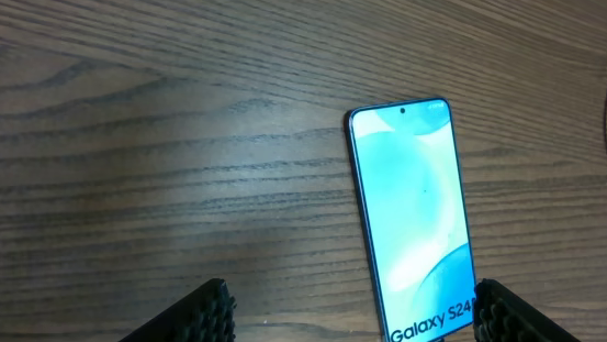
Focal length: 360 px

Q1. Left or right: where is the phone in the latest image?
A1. Right.

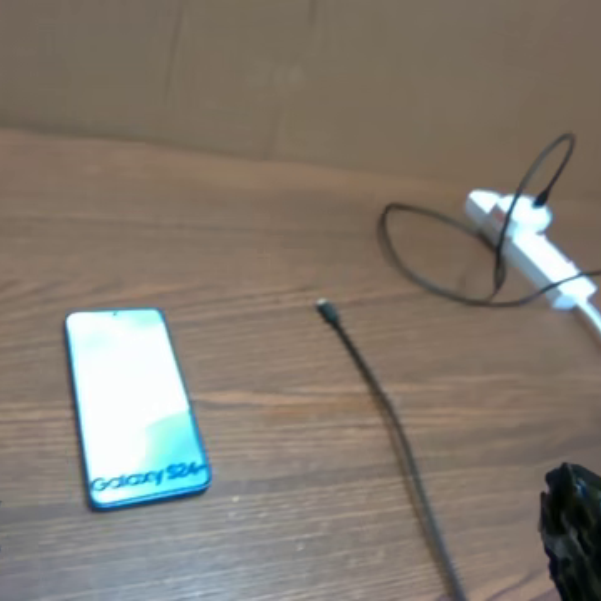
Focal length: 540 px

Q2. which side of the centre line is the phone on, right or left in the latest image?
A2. Left.

